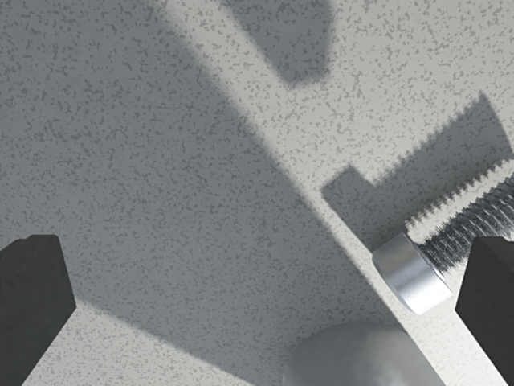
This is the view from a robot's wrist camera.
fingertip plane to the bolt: 2.6 cm.
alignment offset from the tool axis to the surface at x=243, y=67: Left 0.6 cm / up 4.5 cm.
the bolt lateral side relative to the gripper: Right.
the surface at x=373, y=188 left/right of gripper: Right.
